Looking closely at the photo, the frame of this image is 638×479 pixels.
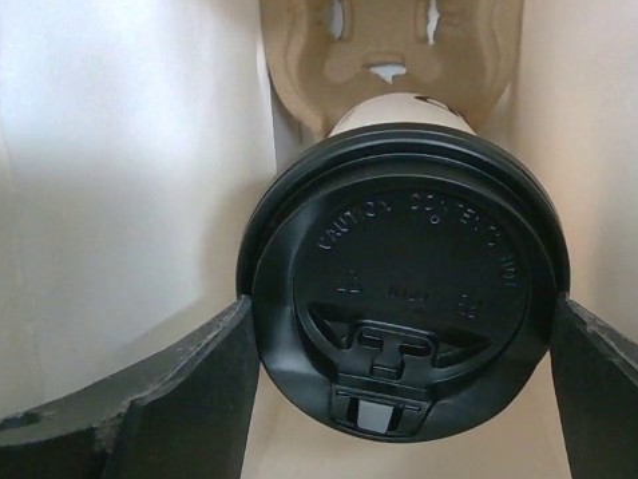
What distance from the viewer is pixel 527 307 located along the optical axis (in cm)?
13.5

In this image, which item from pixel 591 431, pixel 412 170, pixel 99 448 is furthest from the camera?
pixel 412 170

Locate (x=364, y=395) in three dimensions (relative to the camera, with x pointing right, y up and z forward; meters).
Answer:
(0.012, -0.040, 0.149)

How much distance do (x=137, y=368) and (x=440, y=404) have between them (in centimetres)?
7.9

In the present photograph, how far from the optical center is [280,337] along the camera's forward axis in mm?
146

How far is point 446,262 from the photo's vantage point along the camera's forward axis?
135 mm

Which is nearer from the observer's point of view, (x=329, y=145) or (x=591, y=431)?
(x=591, y=431)

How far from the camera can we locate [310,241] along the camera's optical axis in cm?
13.7

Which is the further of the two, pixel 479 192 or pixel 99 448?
pixel 479 192

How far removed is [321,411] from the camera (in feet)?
0.503

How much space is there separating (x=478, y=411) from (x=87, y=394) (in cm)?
9.6

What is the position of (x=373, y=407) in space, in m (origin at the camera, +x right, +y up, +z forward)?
(0.015, -0.044, 0.150)

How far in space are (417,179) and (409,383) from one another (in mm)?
55

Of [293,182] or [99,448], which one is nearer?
[99,448]

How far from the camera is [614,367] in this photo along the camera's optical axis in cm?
9.4

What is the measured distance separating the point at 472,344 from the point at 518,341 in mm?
11

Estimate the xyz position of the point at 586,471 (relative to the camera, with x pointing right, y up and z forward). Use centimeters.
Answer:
(5.4, -4.7, 10.9)

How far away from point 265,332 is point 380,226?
3.9cm

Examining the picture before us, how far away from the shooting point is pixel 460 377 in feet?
0.478

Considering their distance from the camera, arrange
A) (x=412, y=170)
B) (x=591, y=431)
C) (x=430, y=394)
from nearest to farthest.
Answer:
(x=591, y=431) → (x=412, y=170) → (x=430, y=394)

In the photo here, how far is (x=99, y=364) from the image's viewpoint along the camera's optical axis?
0.637 feet

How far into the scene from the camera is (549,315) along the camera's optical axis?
0.445ft

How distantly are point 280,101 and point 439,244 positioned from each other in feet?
0.369
